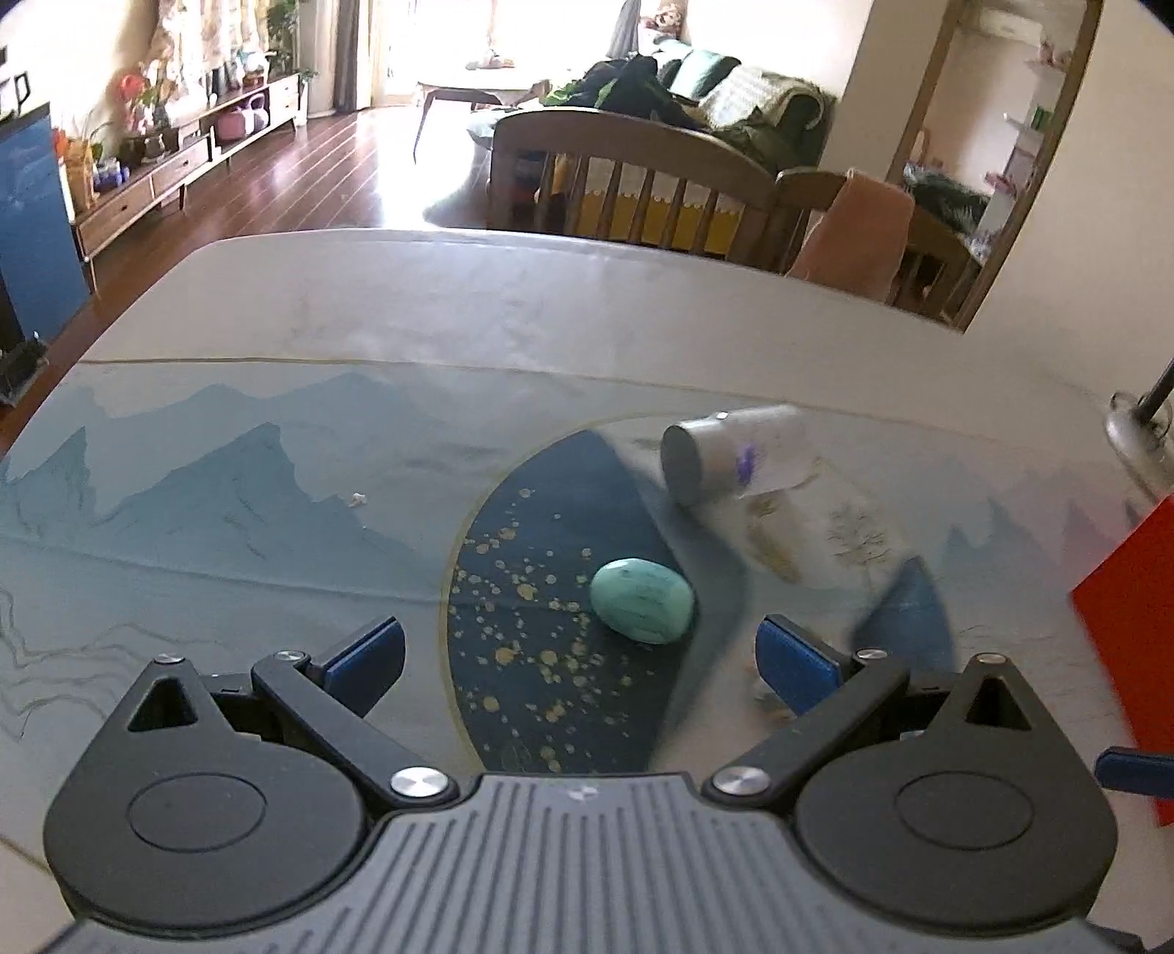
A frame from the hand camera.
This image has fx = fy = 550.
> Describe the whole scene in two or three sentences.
A gripper with two dark fingers reaches over a table whose covering is decorated with blue mountains and gold specks. A smooth teal egg-shaped object and a pale cylinder lying on its side are on the table. Behind it are wooden chairs and a bright living room with a sofa, a low wooden cabinet and a shiny wooden floor.
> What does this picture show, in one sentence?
It shows a robotic-style gripper over a decorated table in a home, with a rounded teal object and a pale cylinder in front of it.
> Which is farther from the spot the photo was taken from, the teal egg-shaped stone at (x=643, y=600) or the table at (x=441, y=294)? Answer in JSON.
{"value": "table"}
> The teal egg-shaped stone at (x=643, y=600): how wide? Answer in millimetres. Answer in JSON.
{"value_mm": 41}
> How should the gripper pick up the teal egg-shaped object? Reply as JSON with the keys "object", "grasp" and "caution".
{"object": "teal egg-shaped object", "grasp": "center the open fingers around it and close them gently on opposite sides at its widest part", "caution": "its smooth, rounded surface could make it roll or slip, so check the grip before lifting"}
